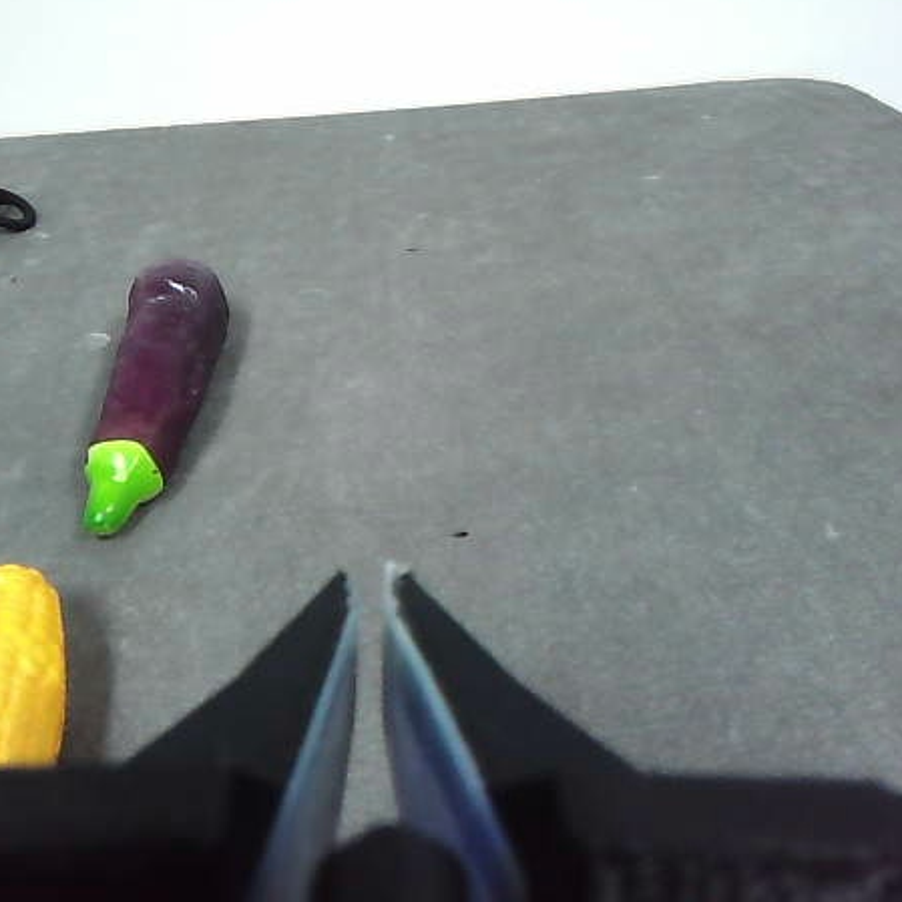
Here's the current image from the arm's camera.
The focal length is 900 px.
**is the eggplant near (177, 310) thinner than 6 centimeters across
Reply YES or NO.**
YES

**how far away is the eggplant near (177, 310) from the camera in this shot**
About 381 millimeters.

